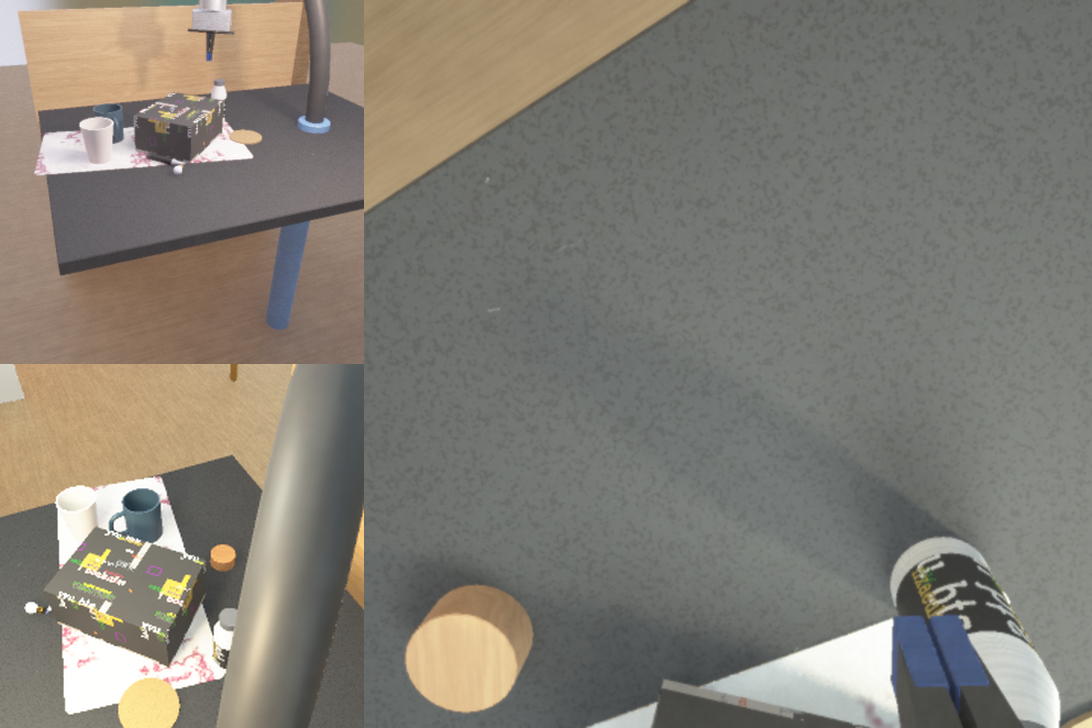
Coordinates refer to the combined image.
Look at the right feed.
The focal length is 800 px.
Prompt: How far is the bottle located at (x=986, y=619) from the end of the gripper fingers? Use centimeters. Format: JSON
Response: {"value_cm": 11.4}

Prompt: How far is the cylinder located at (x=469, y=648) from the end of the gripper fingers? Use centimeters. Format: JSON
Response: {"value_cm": 22.8}

